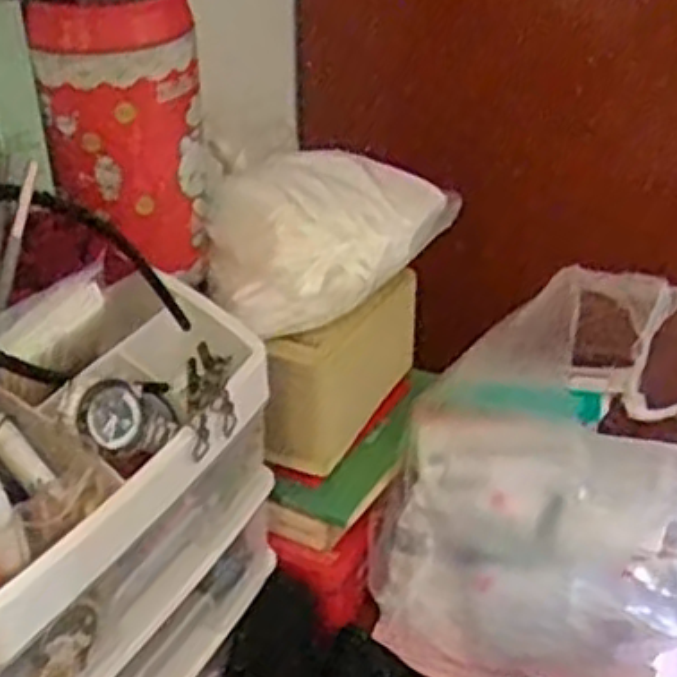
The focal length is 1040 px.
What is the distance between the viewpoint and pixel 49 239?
1.812 feet

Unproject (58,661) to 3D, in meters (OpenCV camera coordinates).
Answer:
(-0.129, 0.149, 0.470)

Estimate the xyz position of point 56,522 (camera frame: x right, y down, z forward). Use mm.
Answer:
(-125, 81, 454)

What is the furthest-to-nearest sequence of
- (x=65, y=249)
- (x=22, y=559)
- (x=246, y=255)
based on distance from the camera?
1. (x=246, y=255)
2. (x=65, y=249)
3. (x=22, y=559)

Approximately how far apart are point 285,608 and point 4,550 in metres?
0.270

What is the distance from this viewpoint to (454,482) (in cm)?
66.3

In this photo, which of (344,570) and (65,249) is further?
(344,570)

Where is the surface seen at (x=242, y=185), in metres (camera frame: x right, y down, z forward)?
(-0.060, -0.096, 0.656)

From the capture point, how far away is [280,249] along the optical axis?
2.026ft

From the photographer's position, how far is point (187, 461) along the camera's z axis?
1.692ft

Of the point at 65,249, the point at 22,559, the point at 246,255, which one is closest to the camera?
the point at 22,559

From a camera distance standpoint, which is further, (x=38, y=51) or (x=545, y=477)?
(x=545, y=477)

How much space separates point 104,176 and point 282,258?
114mm

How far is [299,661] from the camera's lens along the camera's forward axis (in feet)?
2.158

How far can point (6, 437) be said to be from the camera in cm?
47.7

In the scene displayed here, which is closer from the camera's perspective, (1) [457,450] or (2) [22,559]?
(2) [22,559]

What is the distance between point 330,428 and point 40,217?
219 mm

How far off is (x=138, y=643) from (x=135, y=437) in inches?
4.94

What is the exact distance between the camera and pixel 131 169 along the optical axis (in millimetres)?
604

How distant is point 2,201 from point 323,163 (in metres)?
0.211

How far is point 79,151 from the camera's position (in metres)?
0.595

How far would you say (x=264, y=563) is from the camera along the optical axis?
660 mm

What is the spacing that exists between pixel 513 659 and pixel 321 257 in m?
0.278
